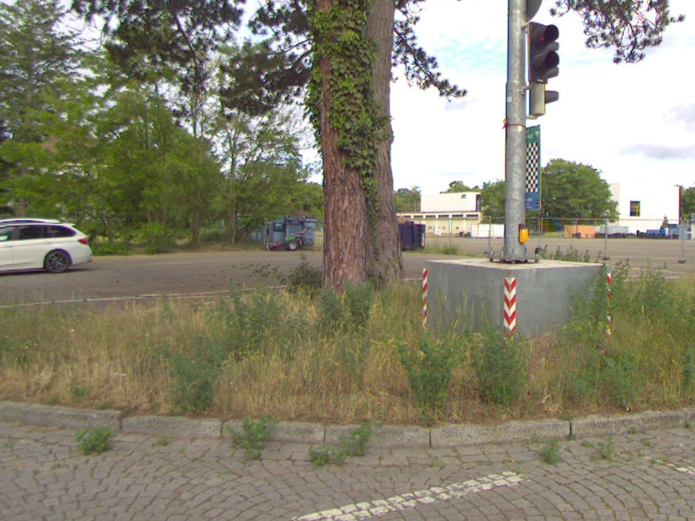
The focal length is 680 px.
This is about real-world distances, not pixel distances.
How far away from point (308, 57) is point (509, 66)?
3505 mm

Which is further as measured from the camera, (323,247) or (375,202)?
(375,202)

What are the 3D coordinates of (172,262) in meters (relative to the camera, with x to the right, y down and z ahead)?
(-5.27, 0.04, 21.14)

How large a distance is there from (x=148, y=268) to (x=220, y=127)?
1802 cm

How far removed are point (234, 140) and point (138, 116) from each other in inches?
178

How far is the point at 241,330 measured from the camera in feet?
22.3

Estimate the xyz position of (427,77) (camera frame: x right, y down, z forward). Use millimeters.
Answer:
(1952, -4247, 16178)

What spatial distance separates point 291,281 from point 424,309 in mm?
4630

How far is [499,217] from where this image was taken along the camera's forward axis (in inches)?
281

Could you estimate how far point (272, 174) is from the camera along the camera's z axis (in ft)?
102

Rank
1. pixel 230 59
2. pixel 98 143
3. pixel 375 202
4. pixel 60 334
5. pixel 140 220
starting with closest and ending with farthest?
1. pixel 60 334
2. pixel 375 202
3. pixel 230 59
4. pixel 98 143
5. pixel 140 220

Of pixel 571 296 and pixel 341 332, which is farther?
pixel 341 332

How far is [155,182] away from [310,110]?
77.5 ft

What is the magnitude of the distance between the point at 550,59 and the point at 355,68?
3.30 metres

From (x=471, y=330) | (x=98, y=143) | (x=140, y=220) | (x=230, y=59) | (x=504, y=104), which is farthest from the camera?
(x=140, y=220)

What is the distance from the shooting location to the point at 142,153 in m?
30.9

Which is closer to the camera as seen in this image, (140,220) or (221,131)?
(140,220)

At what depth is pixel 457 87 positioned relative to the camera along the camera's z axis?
16555mm

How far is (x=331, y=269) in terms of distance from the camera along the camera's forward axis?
9.59m

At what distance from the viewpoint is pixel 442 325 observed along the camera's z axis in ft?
22.0

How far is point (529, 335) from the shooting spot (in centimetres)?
635

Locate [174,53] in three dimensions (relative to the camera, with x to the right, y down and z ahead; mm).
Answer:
(-3748, -4353, 14916)

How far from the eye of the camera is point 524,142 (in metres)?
7.07
